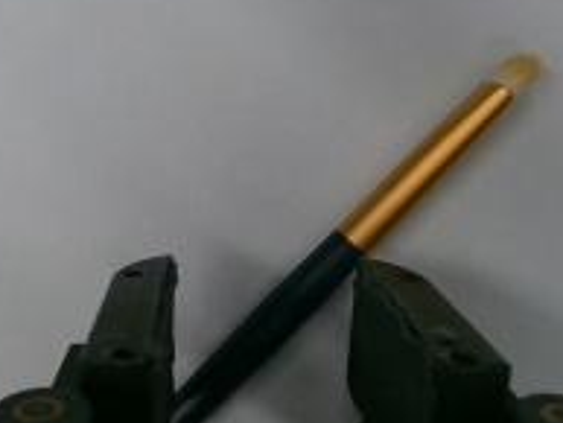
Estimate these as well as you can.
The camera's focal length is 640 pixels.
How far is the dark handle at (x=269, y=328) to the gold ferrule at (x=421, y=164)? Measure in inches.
1.5 in
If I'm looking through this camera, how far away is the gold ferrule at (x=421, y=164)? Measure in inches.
4.3 in
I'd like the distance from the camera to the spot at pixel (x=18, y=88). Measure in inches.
4.5 in
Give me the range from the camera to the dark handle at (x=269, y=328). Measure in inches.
4.4 in
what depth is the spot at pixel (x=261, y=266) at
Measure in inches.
4.5 in
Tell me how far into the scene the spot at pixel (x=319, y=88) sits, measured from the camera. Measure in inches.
4.5 in
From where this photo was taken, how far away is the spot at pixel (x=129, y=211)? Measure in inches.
4.5 in
